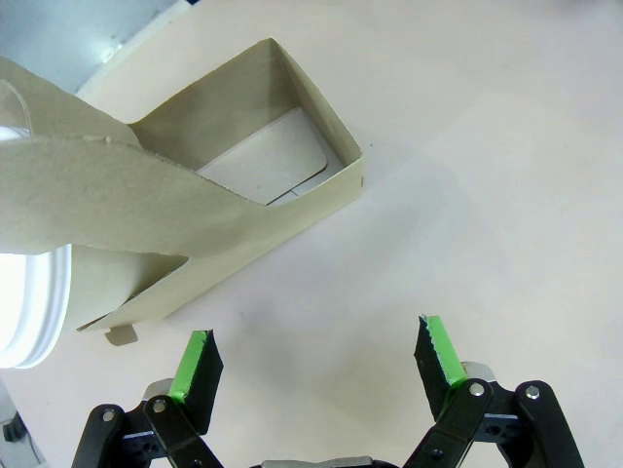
<question>i need the depth for the surface at (397, 245)
I need it in centimetres. Digits only.</question>
<answer>23.3</answer>
<question>What's the camera's distance to the surface at (85, 413)? I need it in centimetres. Digits only.</question>
<answer>25.8</answer>
<question>Let me know the depth of the surface at (577, 419). I need it in centimetres. Digits only.</question>
<answer>20.0</answer>
<question>How far is the surface at (242, 282) to the surface at (577, 419)? I need it in centimetres. Digits only.</question>
<answer>29.2</answer>
<question>The surface at (156, 331) is how far from the camera? I need it in centimetres. Digits only.</question>
<answer>25.2</answer>
